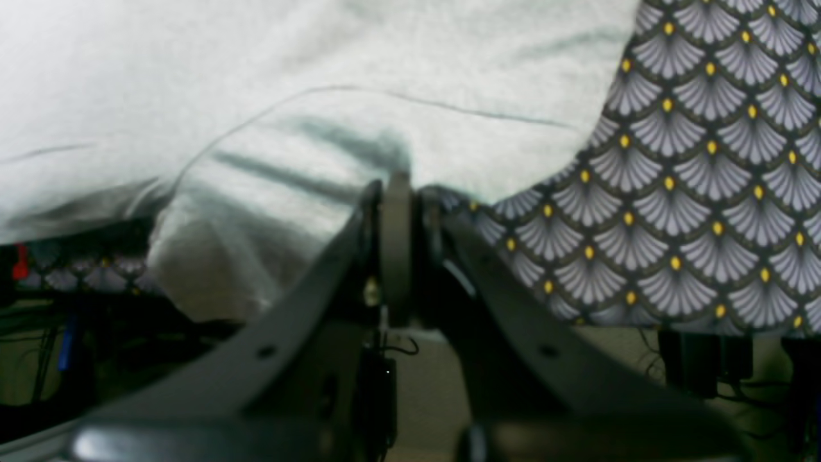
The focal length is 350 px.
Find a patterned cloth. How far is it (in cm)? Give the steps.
Pixel: (662, 238)
Edge pixels: (633, 38), (633, 325)
Apparent size = 325 − 38 = 287 px
True size ≈ 14.8 cm
Distance from the camera = focal length × true size ÷ apparent size = 350 × 14.8 ÷ 287 = 18.0 cm
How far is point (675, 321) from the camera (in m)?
0.171
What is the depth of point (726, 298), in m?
0.168
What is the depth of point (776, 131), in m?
0.169
